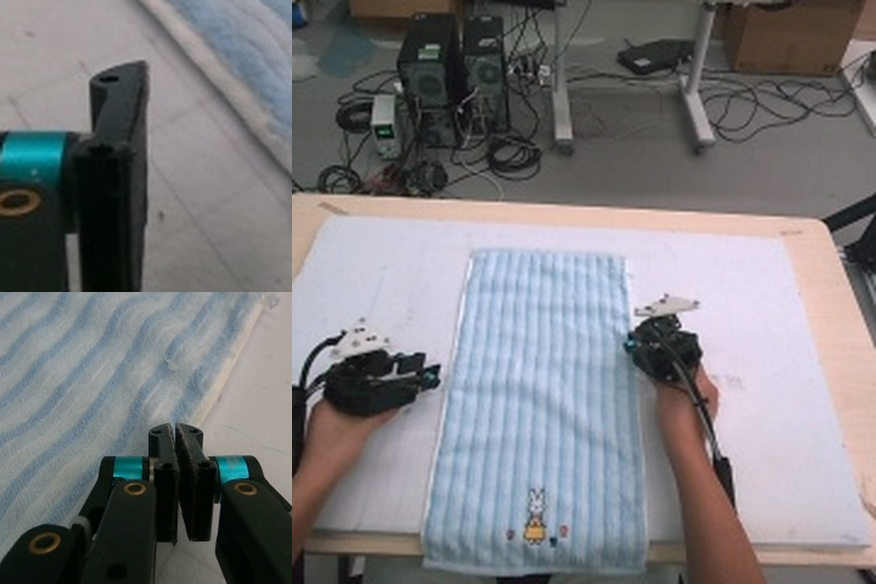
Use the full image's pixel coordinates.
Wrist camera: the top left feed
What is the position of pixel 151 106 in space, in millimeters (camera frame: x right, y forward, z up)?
(1, 140, 10)

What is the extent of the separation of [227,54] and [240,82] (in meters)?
0.010

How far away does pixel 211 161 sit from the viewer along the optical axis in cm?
13.4

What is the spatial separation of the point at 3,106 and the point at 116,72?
0.167 feet

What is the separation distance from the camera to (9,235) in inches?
2.62

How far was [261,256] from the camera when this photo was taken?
124 millimetres

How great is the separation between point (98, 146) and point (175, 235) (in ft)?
0.185

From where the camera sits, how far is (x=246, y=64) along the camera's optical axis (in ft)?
0.485

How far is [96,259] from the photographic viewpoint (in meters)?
0.076

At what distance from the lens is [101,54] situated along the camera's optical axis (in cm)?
14.7

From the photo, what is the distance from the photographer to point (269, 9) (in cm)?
16.1

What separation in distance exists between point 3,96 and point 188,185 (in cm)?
4.9

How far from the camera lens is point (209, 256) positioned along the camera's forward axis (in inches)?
4.83

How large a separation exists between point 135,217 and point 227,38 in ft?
0.286

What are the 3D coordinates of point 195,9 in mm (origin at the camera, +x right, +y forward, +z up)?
(14, 159, 39)

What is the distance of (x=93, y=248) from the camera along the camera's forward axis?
0.249 feet

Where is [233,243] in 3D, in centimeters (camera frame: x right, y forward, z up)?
(1.9, 12.5, -2.1)
